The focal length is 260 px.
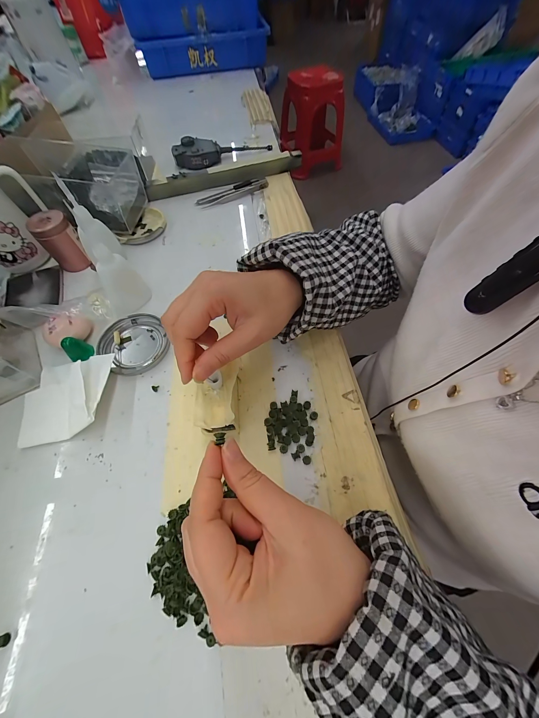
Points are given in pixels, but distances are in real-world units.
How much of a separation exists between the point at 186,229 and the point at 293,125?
2237 millimetres

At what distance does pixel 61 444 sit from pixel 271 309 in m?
0.24

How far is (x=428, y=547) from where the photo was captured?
12.44 inches

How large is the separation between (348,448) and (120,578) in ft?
0.69

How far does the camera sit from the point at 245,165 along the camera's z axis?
450 millimetres

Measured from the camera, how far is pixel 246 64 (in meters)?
0.76

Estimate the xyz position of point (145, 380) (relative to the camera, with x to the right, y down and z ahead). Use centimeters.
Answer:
(-13.4, 2.3, 28.3)

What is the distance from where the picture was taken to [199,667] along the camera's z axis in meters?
0.18

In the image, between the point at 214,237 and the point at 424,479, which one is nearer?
the point at 424,479

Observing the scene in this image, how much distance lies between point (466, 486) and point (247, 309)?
0.641ft

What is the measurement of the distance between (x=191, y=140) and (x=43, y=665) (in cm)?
68.9

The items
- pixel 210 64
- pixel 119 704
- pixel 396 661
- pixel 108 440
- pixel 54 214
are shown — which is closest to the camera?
pixel 396 661

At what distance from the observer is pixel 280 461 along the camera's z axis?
9.47 inches

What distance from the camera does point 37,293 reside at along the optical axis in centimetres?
34.1

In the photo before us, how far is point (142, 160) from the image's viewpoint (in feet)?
1.65

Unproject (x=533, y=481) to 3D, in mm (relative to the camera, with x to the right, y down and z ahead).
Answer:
(142, 66, 140)

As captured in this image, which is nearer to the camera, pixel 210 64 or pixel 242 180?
pixel 242 180

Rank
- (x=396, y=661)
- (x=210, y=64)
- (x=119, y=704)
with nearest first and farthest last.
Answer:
1. (x=396, y=661)
2. (x=119, y=704)
3. (x=210, y=64)

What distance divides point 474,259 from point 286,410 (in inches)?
7.88

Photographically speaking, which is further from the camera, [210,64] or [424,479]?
[210,64]

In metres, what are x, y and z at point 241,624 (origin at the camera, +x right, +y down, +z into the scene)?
(-0.012, 0.114, 0.111)

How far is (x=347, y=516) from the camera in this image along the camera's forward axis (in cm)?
21.5

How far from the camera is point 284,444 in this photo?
241 millimetres
